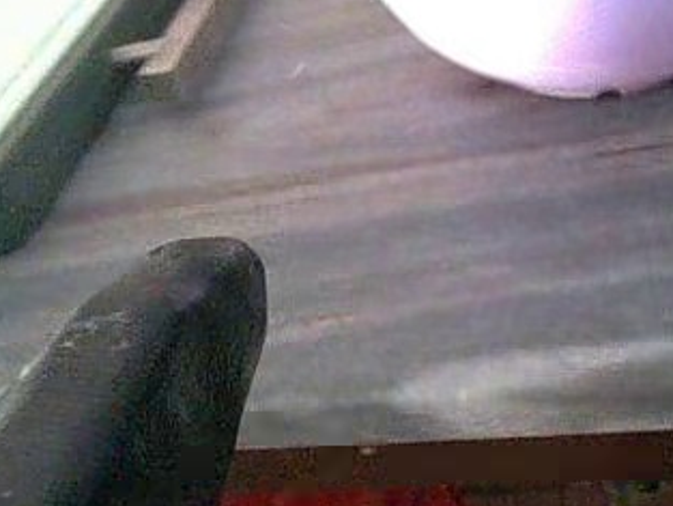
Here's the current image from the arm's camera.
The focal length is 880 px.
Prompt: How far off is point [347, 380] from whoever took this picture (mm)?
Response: 186mm

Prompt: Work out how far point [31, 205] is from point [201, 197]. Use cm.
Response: 4.6cm

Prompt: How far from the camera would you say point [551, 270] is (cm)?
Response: 19.4cm

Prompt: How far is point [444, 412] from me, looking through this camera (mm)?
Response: 179mm

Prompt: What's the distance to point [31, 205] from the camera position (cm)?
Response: 25.5cm

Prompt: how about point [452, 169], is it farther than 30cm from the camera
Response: nope

